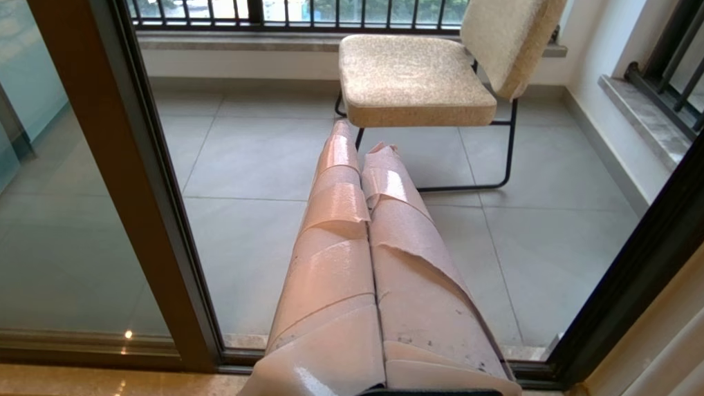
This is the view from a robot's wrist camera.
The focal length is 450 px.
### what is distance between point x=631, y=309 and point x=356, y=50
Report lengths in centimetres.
About 131.4 cm.

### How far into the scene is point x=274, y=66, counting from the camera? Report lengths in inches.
About 87.8 in.

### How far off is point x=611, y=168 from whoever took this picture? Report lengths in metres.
About 1.958 m.

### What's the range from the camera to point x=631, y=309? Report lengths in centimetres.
About 95.5 cm.

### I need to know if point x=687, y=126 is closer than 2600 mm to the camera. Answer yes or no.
Yes.

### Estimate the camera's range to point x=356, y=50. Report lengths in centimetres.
About 181.5 cm.

